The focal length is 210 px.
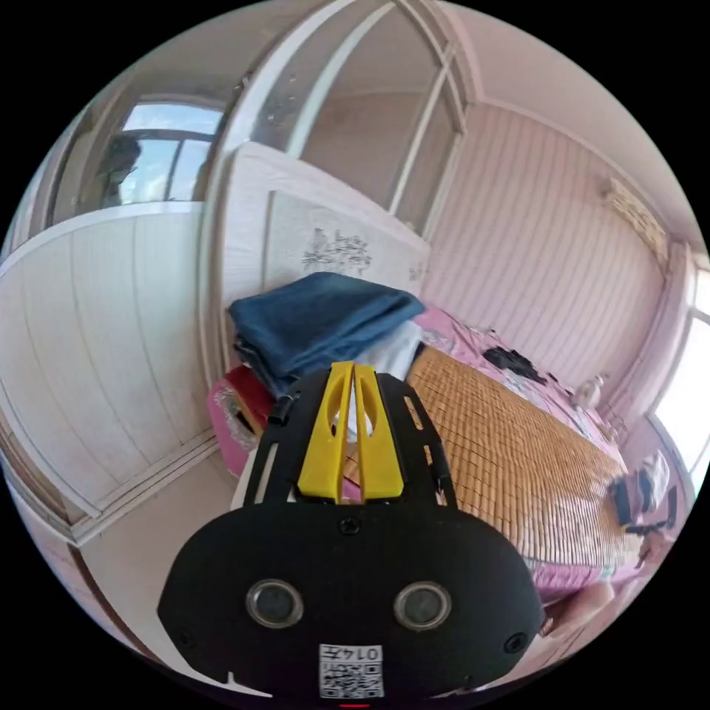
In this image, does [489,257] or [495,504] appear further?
[489,257]

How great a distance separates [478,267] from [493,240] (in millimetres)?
307

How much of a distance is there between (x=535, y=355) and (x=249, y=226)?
2.490 metres

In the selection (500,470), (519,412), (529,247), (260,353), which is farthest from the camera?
(529,247)

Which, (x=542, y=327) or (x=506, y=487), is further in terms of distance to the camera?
(x=542, y=327)

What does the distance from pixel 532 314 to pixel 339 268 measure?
197.2 cm

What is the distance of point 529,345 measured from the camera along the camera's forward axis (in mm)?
1706

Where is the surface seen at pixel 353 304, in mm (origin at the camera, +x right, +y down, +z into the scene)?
(-6, -108, 383)

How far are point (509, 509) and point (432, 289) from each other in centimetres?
204.0

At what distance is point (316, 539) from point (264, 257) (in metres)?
0.599

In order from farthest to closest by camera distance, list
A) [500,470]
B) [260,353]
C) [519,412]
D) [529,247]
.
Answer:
1. [529,247]
2. [519,412]
3. [500,470]
4. [260,353]

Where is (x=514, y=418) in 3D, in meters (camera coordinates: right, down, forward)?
(0.664, 0.238, 0.715)

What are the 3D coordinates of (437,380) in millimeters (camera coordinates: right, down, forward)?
(318, 74, 788)

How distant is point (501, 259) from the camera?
1551 mm

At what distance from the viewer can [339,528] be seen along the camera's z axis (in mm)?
45

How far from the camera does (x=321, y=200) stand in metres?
0.532

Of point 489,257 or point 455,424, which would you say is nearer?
point 455,424

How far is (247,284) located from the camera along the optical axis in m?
0.483

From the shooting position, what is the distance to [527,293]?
1.538 metres

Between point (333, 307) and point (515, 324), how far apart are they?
2.119 m

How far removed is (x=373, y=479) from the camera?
0.063m

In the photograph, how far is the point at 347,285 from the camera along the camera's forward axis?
0.438m

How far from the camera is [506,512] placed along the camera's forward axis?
345 mm
